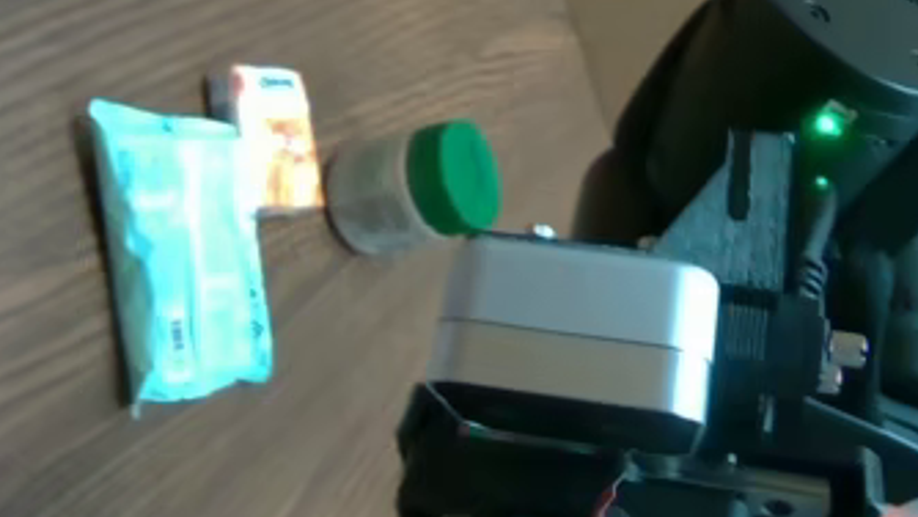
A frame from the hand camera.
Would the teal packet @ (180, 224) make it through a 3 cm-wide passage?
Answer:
no
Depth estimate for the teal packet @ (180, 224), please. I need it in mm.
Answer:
The depth is 389 mm.
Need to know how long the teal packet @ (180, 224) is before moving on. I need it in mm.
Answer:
It's 124 mm long.
